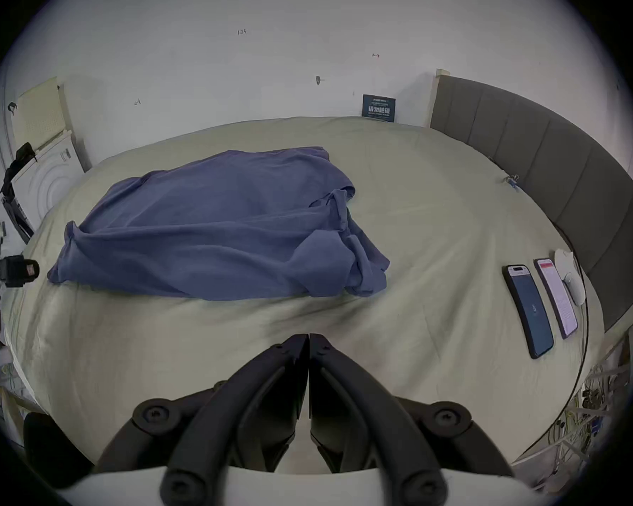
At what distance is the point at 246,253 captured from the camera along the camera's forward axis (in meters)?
0.196

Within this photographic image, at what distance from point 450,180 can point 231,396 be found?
495 millimetres

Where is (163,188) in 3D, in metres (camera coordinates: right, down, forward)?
(-0.283, -0.118, 0.288)

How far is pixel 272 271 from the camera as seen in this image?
0.189 m

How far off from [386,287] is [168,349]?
23.9 centimetres

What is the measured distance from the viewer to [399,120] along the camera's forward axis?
0.849 metres

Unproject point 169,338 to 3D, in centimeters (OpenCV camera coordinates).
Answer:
(-15.1, 9.0, 15.9)

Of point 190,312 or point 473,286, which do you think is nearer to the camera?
point 190,312

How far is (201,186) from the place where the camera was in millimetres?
280

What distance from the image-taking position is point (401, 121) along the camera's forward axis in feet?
2.802

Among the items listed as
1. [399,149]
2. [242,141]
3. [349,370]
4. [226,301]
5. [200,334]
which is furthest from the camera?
[242,141]

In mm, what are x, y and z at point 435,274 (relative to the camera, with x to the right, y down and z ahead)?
(144, 27, 217)

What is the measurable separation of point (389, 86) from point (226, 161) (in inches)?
36.36

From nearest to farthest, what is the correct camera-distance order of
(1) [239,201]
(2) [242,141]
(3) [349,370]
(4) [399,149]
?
(3) [349,370]
(1) [239,201]
(4) [399,149]
(2) [242,141]

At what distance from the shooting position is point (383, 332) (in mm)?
176

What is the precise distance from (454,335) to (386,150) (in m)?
0.461

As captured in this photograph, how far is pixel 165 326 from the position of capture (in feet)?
0.545

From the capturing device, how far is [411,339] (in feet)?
0.556

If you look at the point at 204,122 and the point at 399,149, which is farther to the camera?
the point at 204,122

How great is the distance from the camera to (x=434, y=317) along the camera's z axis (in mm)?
183

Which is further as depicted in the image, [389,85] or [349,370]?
[389,85]

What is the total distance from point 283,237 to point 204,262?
9.3cm

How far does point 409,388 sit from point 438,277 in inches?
5.23
